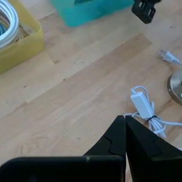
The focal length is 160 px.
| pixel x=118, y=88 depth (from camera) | 37.8 centimetres |
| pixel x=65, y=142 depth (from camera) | 32.9 centimetres |
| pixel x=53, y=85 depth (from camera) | 37.6 centimetres |
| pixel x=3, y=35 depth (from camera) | 33.2 centimetres |
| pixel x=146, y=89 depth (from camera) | 38.0 centimetres |
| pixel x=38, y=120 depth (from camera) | 34.5 centimetres |
